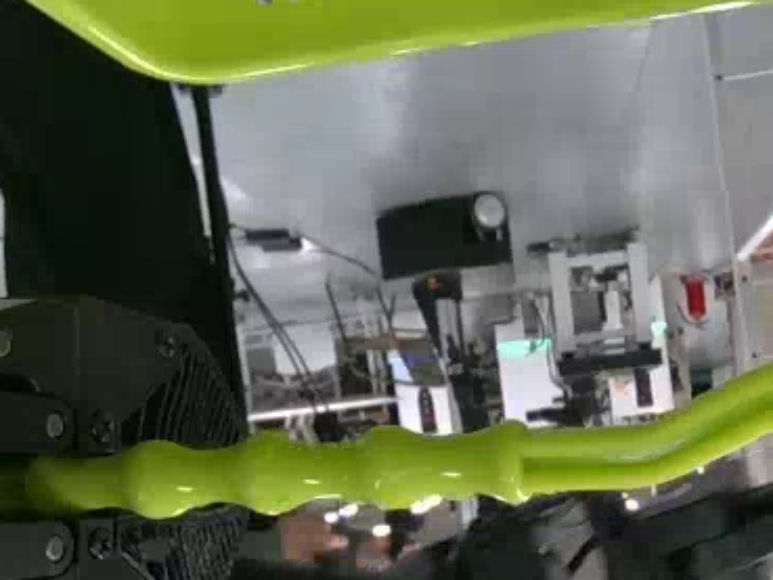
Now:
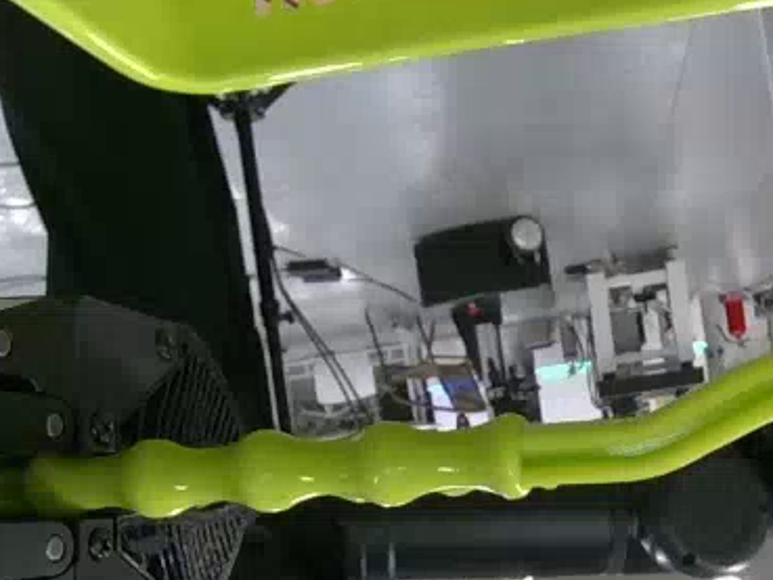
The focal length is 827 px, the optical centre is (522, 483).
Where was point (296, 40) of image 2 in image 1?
moved
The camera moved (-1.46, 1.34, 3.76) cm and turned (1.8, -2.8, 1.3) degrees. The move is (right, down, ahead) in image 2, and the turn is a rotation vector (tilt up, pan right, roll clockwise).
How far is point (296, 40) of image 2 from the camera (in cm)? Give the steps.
Same point in image 1: it moved, so can't triangulate
Estimated depth ≈ 28.4 cm
